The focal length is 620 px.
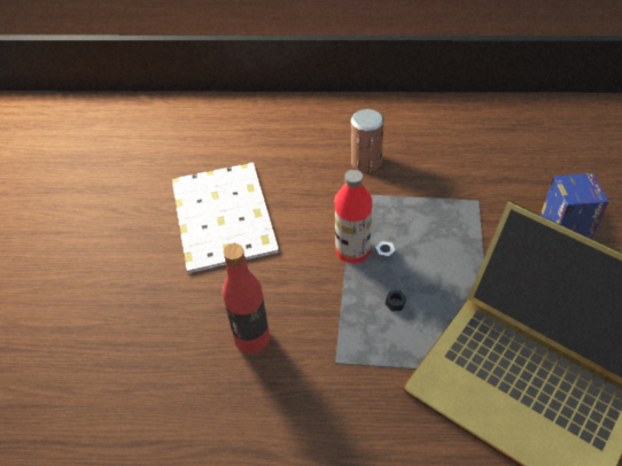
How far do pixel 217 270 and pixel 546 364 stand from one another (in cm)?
59.5

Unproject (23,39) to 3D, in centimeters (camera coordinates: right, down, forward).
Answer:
(-65.8, -44.3, 145.5)

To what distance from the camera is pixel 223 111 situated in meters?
1.477

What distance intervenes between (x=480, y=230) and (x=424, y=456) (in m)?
0.465

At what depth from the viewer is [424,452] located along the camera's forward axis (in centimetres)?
92.1

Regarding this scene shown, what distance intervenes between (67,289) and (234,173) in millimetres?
398

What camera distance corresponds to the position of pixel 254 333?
3.293 feet

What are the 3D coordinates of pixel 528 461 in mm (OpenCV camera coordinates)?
(312, 329, 890)

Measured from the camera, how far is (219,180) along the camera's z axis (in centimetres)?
130.8

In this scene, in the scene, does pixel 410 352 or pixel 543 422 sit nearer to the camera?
pixel 543 422

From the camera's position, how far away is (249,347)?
1.031 metres

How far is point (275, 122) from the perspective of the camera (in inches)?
56.85

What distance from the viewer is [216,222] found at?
1231 mm

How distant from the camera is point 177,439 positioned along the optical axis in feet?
3.135

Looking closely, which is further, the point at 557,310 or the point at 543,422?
the point at 557,310

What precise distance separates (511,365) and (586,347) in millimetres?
122
